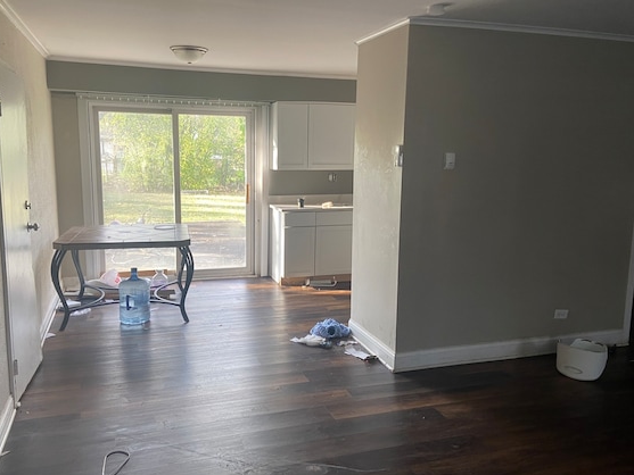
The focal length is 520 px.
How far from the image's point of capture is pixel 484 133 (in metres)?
3.39

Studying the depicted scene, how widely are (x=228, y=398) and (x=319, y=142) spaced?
344cm

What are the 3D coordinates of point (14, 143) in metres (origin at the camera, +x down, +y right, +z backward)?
(-0.54, -1.75, -2.99)

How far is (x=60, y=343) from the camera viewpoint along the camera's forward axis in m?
3.82

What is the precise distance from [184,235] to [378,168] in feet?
5.71

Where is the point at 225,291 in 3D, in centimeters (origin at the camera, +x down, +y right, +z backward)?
(56, -94, -537)

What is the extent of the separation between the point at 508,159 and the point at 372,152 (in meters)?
0.89

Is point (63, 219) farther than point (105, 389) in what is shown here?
Yes

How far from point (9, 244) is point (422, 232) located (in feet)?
7.88

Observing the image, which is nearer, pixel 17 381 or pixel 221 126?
pixel 17 381

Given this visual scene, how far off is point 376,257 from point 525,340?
1220 millimetres

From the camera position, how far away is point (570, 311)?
3814mm

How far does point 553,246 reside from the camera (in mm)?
3676

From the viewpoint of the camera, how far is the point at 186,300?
197 inches

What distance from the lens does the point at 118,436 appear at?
8.55ft

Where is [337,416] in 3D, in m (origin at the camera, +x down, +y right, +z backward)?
(0.98, 0.11, -2.87)

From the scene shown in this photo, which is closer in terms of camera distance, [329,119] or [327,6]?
[327,6]

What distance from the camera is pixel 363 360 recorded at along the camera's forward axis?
3.64 metres

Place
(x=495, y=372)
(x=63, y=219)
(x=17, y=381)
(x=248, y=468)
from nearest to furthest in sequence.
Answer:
(x=248, y=468), (x=17, y=381), (x=495, y=372), (x=63, y=219)

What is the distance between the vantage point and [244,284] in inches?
223

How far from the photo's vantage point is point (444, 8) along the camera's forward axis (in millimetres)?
2899

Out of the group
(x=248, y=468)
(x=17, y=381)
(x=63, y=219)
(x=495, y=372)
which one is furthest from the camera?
(x=63, y=219)

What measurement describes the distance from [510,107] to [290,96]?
2.77 meters
